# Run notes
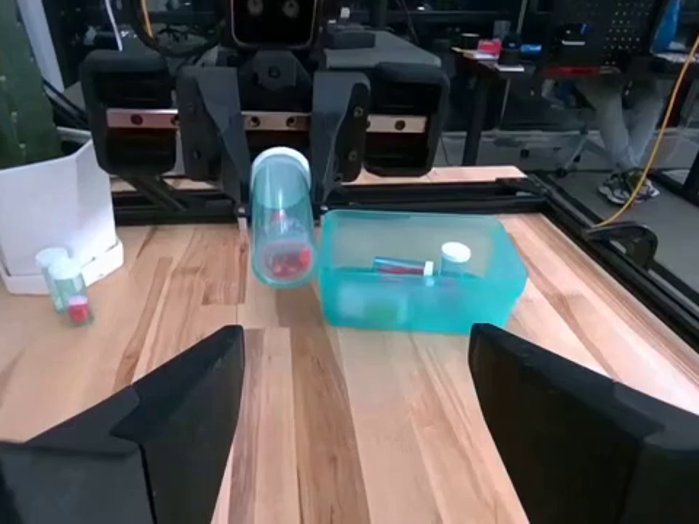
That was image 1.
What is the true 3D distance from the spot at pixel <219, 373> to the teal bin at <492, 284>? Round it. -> Around 36 cm
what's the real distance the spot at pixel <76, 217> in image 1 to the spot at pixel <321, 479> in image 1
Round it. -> Around 33 cm
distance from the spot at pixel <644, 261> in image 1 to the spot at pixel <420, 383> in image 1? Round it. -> Around 34 cm
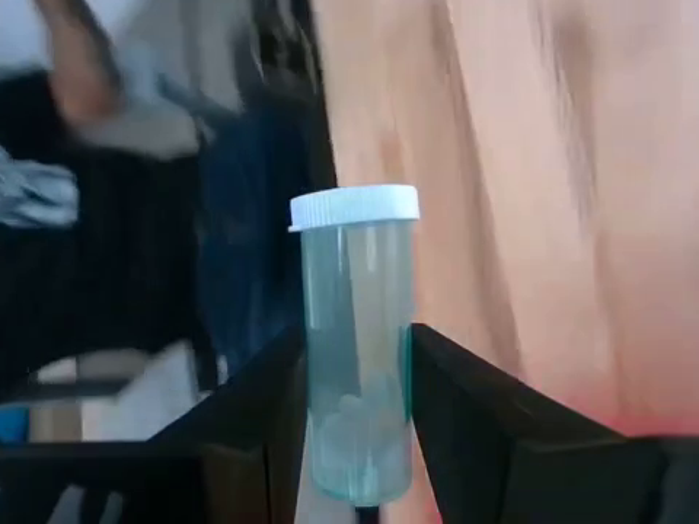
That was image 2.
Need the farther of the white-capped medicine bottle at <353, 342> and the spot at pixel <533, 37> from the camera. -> The spot at pixel <533, 37>
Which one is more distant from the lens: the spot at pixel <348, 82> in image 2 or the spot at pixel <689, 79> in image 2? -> The spot at pixel <348, 82> in image 2
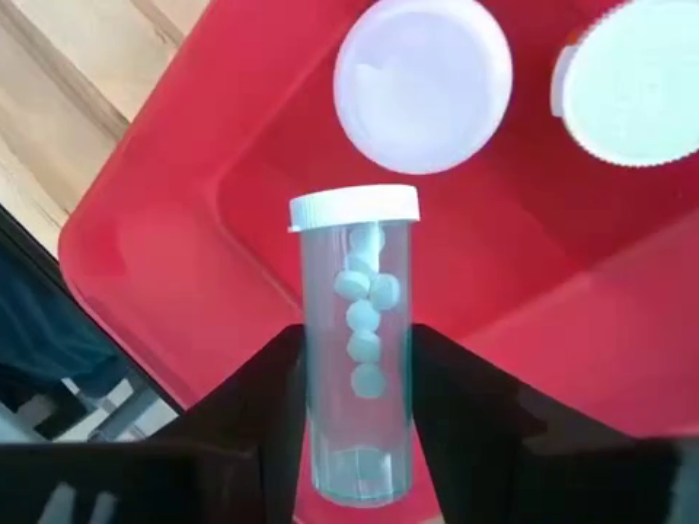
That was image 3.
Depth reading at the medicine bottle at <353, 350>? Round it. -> Around 9 cm
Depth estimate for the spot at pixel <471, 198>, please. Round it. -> Around 16 cm
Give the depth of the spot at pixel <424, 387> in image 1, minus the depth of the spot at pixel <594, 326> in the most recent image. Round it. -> 21 cm
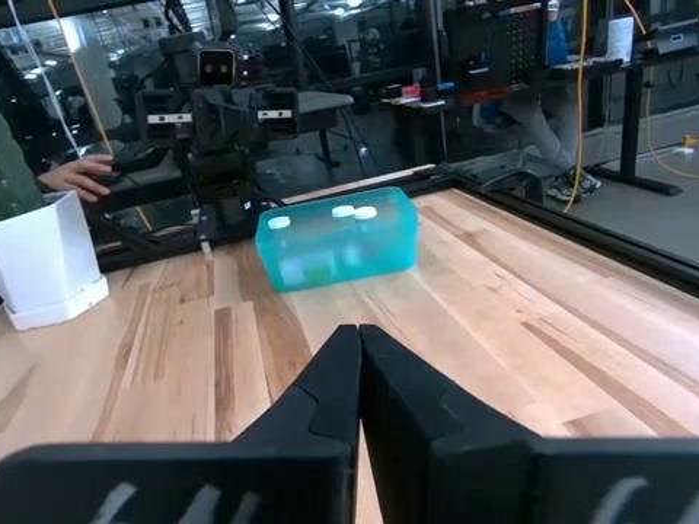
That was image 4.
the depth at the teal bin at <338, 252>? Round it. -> Around 52 cm
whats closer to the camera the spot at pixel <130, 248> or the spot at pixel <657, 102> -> The spot at pixel <130, 248>
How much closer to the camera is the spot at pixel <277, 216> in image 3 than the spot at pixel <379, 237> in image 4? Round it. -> 33 cm
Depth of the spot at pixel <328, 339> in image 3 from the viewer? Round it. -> Around 9 cm
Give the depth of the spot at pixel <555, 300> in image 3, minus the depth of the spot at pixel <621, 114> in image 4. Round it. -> -364 cm
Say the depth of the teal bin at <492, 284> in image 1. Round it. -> Around 41 cm
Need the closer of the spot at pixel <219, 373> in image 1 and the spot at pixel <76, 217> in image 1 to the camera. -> The spot at pixel <219, 373> in image 1
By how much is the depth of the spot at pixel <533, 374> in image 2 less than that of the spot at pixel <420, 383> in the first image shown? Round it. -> 17 cm
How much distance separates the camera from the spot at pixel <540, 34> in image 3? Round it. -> Around 14 cm
